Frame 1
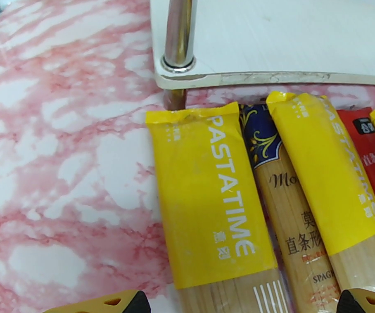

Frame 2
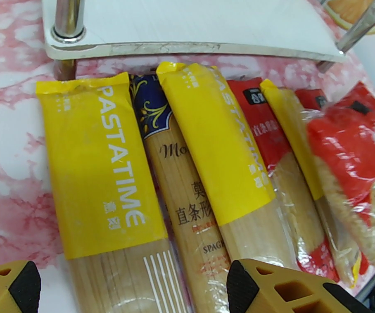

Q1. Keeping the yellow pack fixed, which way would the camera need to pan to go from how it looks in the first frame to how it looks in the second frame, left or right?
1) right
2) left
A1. 1

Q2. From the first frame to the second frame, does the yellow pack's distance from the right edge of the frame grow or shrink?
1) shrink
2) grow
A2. 2

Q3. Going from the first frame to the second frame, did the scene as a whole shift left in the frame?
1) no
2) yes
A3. 2

